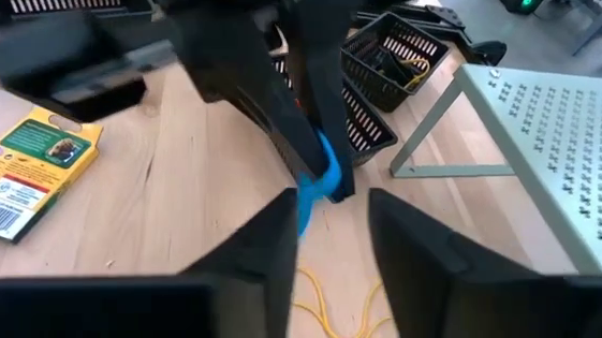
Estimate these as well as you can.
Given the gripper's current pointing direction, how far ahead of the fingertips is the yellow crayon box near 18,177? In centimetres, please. roughly 15.5 centimetres
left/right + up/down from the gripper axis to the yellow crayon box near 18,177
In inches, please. left by 9.5 inches; down by 2.7 inches
